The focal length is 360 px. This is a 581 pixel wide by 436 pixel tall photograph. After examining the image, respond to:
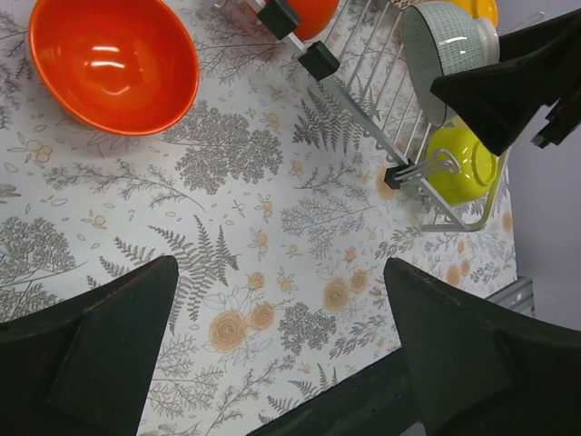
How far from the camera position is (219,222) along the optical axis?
0.350 m

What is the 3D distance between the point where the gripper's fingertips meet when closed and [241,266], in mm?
220

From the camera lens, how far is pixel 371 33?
0.477 meters

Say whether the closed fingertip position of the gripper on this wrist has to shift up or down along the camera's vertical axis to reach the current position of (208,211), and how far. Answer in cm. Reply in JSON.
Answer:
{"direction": "up", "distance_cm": 2.8}

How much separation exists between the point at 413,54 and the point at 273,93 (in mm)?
146

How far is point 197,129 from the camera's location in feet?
1.110

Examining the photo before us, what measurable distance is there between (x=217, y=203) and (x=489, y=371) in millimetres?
300

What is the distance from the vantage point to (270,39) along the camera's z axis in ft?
1.265

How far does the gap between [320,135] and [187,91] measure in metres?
0.190

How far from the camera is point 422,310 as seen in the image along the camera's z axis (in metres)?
0.109

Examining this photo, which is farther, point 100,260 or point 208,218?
point 208,218

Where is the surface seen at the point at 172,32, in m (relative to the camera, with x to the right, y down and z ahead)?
(-0.086, -0.146, 0.273)

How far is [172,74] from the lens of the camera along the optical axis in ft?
0.932

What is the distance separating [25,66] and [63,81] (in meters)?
0.044

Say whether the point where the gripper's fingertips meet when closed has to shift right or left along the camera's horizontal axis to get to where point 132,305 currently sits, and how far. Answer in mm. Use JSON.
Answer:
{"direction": "left", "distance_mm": 44}

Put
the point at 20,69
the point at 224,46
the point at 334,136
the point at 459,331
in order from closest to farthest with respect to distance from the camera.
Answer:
the point at 459,331 < the point at 20,69 < the point at 224,46 < the point at 334,136

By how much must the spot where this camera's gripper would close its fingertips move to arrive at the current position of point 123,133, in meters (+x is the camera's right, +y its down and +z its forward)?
(-0.110, -0.080, 0.097)

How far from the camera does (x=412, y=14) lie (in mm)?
302

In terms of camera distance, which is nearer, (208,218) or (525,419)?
(525,419)

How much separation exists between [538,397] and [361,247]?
405mm

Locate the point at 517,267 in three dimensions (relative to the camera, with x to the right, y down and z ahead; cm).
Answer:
(49.8, 9.8, 74.8)

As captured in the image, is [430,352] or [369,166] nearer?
[430,352]

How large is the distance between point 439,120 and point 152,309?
292 millimetres

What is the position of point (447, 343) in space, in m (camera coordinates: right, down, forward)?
(0.043, 0.032, 0.093)

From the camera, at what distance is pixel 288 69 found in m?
0.399

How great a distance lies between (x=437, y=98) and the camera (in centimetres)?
30.6

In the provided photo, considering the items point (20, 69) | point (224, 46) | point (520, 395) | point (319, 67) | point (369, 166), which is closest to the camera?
point (520, 395)
